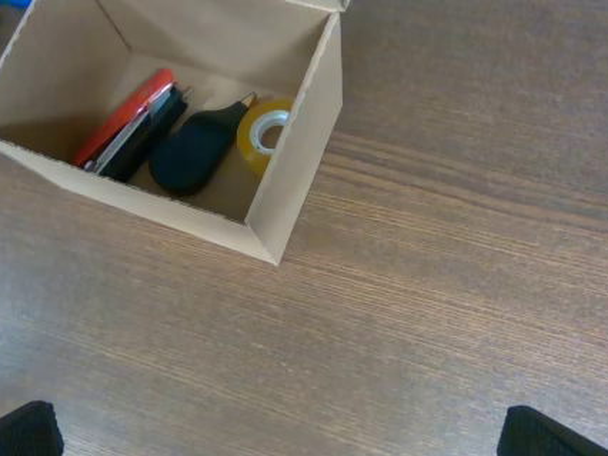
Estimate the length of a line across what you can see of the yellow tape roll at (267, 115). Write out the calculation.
Physical size ≈ 5.0 cm
Edges: (246, 161), (272, 100)
Size in the image = √((272 − 246)² + (161 − 100)²) = 66 px
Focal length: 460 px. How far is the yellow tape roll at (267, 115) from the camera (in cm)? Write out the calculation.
Distance from the camera = focal length × physical size / size in the image = 460 × 5.0 / 66 = 34.8 cm
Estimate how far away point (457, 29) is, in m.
0.355
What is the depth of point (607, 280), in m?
0.301
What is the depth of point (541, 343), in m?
0.299
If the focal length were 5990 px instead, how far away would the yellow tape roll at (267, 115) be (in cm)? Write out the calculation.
Distance from the camera = focal length × physical size / size in the image = 5990 × 5.0 / 66 = 453.8 cm
